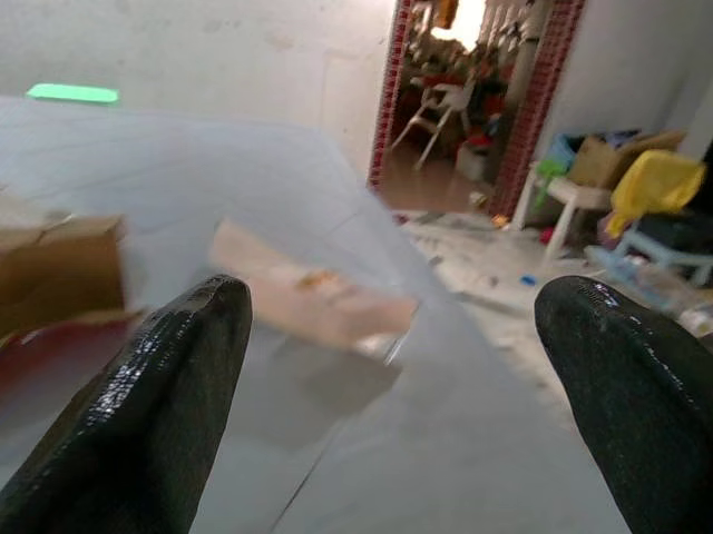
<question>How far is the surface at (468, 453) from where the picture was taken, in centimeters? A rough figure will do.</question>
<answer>I'd estimate 21 cm.</answer>
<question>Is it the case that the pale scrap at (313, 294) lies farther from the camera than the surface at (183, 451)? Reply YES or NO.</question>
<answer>YES</answer>
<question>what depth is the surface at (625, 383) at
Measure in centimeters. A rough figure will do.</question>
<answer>7 cm from the camera.</answer>
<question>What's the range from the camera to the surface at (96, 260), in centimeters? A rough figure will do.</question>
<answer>Approximately 24 cm.</answer>
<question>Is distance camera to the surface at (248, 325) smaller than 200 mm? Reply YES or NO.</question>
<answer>YES</answer>
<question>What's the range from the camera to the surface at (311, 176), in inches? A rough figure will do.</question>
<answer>The camera is 22 in from the surface at (311, 176).</answer>
